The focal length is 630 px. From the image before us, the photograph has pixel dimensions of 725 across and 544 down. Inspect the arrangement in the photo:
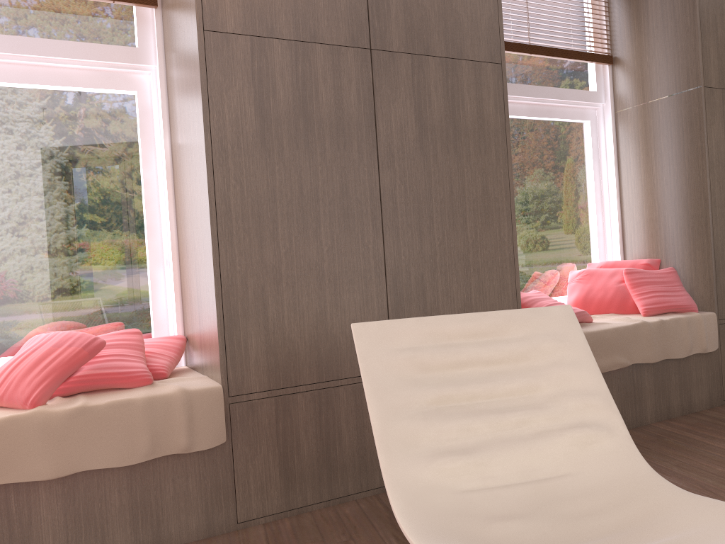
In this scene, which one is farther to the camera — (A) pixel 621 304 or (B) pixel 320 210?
(A) pixel 621 304

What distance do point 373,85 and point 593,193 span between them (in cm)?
215

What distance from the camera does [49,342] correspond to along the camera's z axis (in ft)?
7.32

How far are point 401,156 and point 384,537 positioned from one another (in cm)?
147

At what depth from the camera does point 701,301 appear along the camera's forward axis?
361 centimetres

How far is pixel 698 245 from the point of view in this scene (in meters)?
3.60

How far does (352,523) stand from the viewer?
226 cm

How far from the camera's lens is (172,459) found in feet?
7.10

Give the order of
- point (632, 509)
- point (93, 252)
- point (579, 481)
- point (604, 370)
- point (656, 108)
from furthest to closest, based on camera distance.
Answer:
point (656, 108) > point (604, 370) > point (93, 252) > point (579, 481) > point (632, 509)

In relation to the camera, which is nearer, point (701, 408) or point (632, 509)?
point (632, 509)

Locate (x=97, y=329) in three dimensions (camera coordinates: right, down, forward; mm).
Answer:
(-1152, 251, 2729)

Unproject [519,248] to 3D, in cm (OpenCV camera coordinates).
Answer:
(95, -14, 382)

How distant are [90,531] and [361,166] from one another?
5.31 feet

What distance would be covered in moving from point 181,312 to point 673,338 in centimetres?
253

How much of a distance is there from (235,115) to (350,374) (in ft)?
3.53

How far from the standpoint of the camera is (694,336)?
11.2 ft

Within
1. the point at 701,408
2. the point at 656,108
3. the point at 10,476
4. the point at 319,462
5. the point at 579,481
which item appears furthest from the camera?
the point at 656,108

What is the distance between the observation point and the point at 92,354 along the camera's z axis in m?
2.22

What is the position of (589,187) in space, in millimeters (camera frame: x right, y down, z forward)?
(1484, -553, 4107)

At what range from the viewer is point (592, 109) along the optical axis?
411 centimetres

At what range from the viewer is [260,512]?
2301mm

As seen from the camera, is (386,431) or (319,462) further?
(319,462)

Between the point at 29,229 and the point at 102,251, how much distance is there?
296mm
